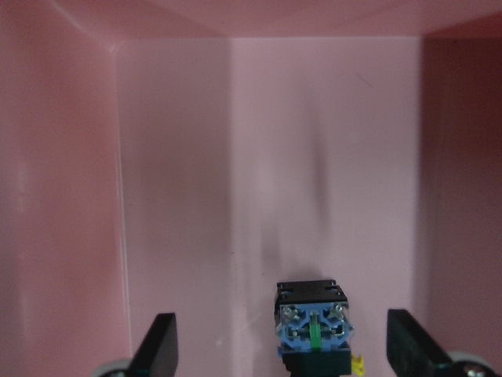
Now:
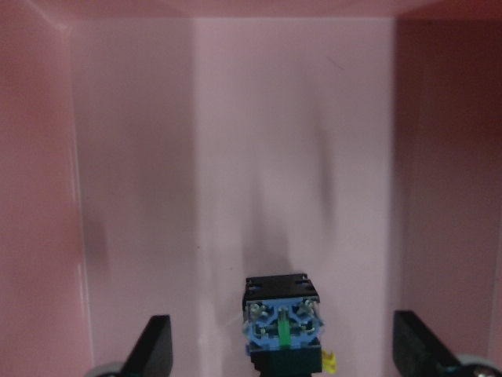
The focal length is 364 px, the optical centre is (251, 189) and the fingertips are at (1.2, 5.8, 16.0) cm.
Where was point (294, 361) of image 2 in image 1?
[324, 362]
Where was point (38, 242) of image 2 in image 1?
[88, 240]
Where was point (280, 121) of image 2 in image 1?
[310, 134]
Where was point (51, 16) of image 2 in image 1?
[100, 38]
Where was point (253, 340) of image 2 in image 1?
[286, 342]
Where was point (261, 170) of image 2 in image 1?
[292, 180]
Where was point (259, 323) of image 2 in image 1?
[291, 326]
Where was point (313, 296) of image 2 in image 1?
[342, 301]
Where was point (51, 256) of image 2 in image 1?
[98, 253]
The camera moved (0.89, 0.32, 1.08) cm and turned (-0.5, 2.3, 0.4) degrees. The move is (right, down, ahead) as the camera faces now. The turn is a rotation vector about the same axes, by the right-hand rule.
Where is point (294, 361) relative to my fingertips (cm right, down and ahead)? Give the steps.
Match in image 1: (324, 362)
Lens distortion: small
With the camera's turn undone = (324, 362) rotated by (0.5, -2.3, -0.4) degrees = (310, 356)
Disparity in x = 310 − 294 = 16 px
Pixels from centre = 310 − 251 = 59 px
Depth = (focal length × move right − pixels from centre × move ahead) ÷ disparity = (364 × 0.89 − 59 × 1.08) ÷ 16 = (323.96 − 63.72) ÷ 16 = 260.24 ÷ 16 = 16.3 cm
Right of the camera = (x − centre x) × depth ÷ focal length = (294 − 251) × 16.3 ÷ 364 = 1.9 cm
Down from the camera = (y − centre y) × depth ÷ focal length = (361 − 189) × 16.3 ÷ 364 = 7.7 cm
From the fingertips = (right, down, depth) − fingertips = (1.9, 7.7, 16.3) − (1.2, 5.8, 16.0) = (0.7, 1.9, 0.3) cm
Between the fingers? no
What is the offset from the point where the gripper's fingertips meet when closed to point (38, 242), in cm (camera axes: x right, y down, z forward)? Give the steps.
Match in image 1: (88, 240)
Lens distortion: small
With the camera's turn undone = (88, 240) rotated by (0.5, -2.3, -0.4) degrees = (71, 239)
Disparity in x = 71 − 38 = 33 px
Pixels from centre = 71 − 251 = -180 px
Depth = (focal length × move right − pixels from centre × move ahead) ÷ disparity = (364 × 0.89 − (-180) × 1.08) ÷ 33 = (323.96 − (-194.4)) ÷ 33 = 518.36 ÷ 33 = 15.7 cm
Right of the camera = (x − centre x) × depth ÷ focal length = (38 − 251) × 15.7 ÷ 364 = -9.2 cm
Down from the camera = (y − centre y) × depth ÷ focal length = (242 − 189) × 15.7 ÷ 364 = 2.3 cm
From the fingertips = (right, down, depth) − fingertips = (-9.2, 2.3, 15.7) − (1.2, 5.8, 16.0) = (-10.4, -3.5, -0.3) cm
Between the fingers? no
